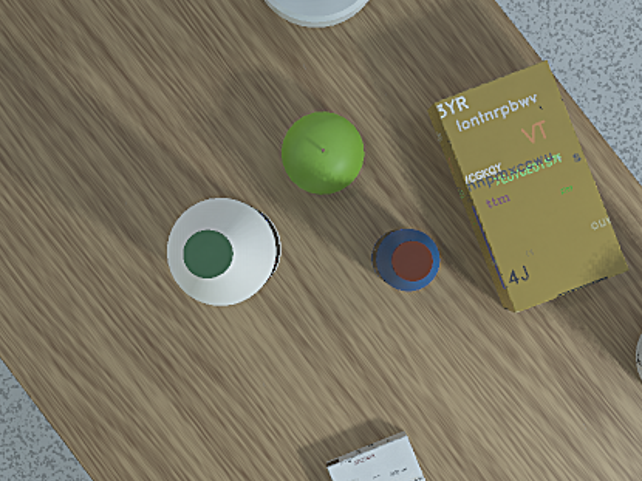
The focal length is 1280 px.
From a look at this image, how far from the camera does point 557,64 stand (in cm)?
180.4

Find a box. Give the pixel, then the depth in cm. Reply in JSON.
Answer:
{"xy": [526, 187], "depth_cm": 102.1}

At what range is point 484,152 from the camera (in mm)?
1021

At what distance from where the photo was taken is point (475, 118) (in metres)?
1.02

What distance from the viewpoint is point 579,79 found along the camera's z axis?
180.4 centimetres

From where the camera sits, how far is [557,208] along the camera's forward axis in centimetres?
102.2

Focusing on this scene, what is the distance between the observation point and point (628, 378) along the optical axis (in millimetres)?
1087

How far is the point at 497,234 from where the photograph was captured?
1021 millimetres

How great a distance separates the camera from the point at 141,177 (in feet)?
3.56

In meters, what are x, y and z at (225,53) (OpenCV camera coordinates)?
(-0.082, -0.160, 1.084)

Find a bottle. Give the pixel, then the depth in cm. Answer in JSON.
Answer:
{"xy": [406, 259], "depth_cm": 95.0}

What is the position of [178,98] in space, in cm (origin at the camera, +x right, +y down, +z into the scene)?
(-12.1, -12.1, 108.4)
